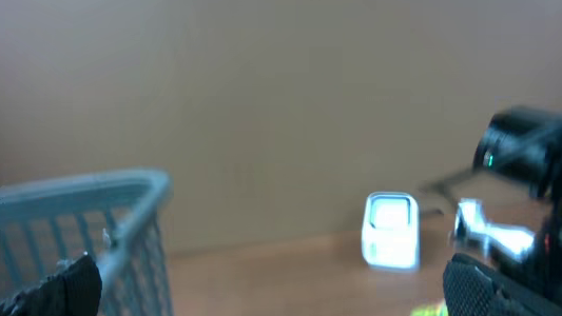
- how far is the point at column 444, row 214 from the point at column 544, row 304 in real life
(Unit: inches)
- 29.3 in.
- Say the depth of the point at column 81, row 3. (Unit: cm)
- 57.2 cm.
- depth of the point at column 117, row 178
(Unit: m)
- 0.401 m.
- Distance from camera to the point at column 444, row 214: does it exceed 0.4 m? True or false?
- True.
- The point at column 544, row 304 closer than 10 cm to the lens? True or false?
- True.
